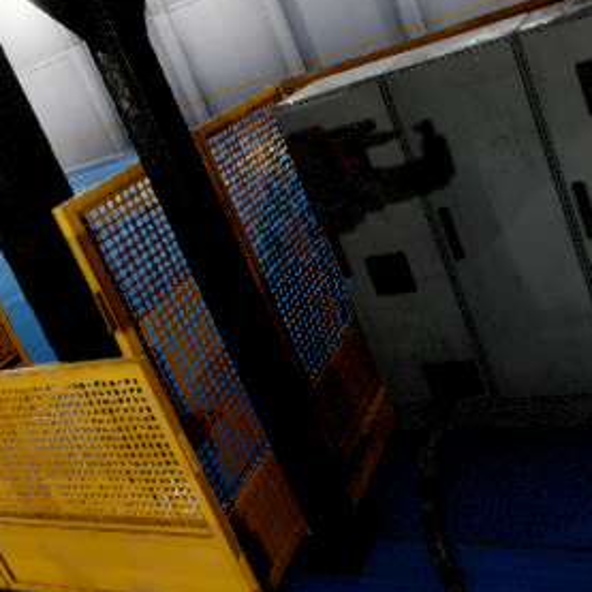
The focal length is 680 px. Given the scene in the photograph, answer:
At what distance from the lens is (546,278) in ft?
11.5

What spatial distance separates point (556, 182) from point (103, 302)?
2183 mm

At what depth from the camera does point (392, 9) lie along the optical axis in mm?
17617

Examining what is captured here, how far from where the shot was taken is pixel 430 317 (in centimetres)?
395

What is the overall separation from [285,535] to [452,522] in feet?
2.97

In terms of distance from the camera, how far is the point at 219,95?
70.9 feet

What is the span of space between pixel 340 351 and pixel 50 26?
22.8 m

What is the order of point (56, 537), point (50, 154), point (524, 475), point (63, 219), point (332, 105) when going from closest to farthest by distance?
point (63, 219), point (332, 105), point (524, 475), point (56, 537), point (50, 154)

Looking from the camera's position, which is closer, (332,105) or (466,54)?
(466,54)

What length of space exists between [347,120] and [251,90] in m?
18.5

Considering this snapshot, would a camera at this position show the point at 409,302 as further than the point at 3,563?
No

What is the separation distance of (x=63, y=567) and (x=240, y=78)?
60.8 ft

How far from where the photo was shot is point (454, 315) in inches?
153

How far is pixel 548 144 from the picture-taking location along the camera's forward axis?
3.14 meters

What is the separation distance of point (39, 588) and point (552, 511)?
3.06 metres

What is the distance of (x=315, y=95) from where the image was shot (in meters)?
3.55

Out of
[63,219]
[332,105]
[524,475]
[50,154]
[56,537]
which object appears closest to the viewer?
[63,219]

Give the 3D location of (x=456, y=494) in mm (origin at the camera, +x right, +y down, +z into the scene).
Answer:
(873, 1010, 3899)

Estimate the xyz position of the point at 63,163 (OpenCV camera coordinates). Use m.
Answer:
(-8.88, -5.29, 26.42)

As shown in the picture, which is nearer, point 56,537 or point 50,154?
point 56,537

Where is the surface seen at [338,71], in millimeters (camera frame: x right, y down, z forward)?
(274, -1430, 4119)

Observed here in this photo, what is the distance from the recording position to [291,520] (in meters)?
4.10

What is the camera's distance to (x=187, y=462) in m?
3.36
